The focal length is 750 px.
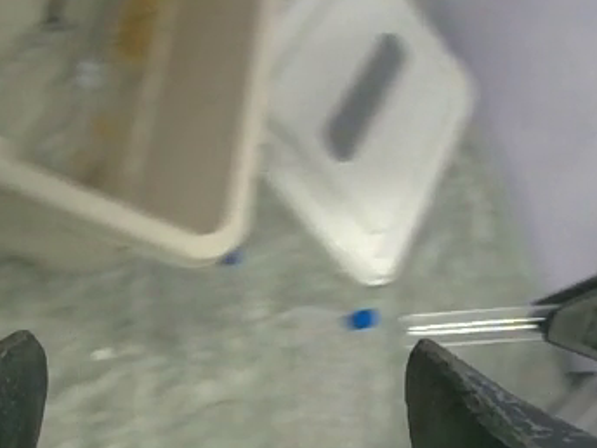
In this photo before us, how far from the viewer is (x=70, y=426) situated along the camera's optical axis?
421 mm

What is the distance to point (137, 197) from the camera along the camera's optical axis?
0.437 m

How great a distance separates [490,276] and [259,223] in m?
0.289

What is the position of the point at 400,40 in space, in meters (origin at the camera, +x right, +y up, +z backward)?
(0.094, 0.171, -0.718)

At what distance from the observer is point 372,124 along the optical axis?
25.84 inches

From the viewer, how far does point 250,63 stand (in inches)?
15.50

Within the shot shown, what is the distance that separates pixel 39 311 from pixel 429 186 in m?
0.384

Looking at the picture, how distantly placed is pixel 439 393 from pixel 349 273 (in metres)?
0.489

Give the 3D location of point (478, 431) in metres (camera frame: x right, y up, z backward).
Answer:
(0.024, -0.028, -0.100)

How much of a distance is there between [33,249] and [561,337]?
265 millimetres

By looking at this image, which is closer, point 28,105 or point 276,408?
point 28,105

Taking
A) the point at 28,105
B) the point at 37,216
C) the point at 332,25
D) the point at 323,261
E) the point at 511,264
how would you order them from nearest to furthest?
1. the point at 37,216
2. the point at 28,105
3. the point at 323,261
4. the point at 332,25
5. the point at 511,264

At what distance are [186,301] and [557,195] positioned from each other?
1.542 feet

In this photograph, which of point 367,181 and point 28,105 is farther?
point 367,181

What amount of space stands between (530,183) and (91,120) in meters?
0.523

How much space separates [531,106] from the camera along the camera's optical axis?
803 mm

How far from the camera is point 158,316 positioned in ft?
1.579

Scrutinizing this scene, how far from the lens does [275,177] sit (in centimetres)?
56.6

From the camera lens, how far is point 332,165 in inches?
23.96

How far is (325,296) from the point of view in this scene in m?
0.586

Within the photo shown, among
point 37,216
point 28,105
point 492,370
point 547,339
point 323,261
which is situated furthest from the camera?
point 492,370

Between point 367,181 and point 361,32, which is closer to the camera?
point 367,181

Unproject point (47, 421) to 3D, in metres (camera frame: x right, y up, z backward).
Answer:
(-0.143, -0.112, -0.414)
